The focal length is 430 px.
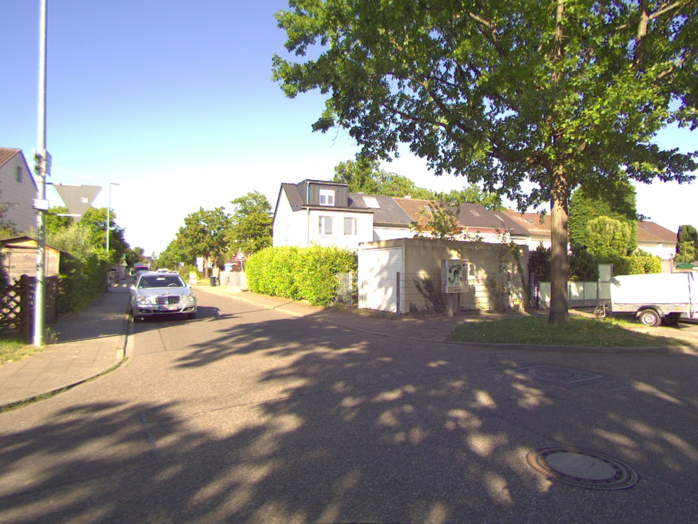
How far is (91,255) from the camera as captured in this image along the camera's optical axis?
1868 centimetres

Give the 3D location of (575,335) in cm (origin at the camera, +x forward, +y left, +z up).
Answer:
(927, -498, -155)

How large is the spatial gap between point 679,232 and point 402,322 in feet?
94.5

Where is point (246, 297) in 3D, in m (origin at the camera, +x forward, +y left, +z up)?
(23.06, 5.42, -1.80)

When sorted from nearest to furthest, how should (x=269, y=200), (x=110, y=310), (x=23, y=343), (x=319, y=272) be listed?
(x=23, y=343)
(x=110, y=310)
(x=319, y=272)
(x=269, y=200)

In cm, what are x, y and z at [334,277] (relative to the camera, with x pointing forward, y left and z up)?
(1718, 55, -62)

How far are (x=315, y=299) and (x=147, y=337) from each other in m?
9.29

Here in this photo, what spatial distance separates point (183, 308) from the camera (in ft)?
43.9

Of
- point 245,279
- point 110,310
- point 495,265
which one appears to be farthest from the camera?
point 245,279

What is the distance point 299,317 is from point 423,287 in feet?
13.6

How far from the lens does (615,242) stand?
25.8 m

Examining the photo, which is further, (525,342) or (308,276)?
(308,276)

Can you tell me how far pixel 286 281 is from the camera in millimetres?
21446

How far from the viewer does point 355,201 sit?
125 feet

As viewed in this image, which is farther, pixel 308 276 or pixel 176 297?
pixel 308 276

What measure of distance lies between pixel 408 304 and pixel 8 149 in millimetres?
26311

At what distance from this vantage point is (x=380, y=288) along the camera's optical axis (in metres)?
15.0

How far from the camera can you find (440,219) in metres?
26.7

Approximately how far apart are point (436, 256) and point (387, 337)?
5.61 metres

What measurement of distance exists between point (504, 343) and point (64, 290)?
12.2m

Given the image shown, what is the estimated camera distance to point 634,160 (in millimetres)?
10357

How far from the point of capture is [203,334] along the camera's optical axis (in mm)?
9728

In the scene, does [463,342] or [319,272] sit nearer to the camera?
[463,342]
